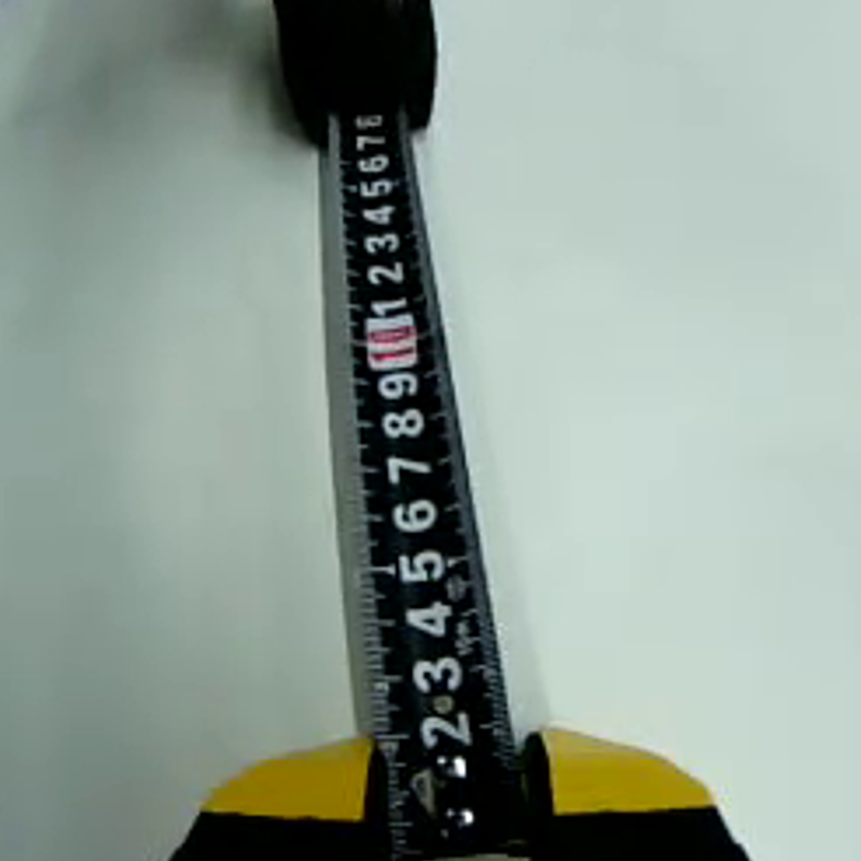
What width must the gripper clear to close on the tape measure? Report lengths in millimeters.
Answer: Approximately 23 mm.
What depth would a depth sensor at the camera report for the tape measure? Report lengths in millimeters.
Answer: Approximately 119 mm.
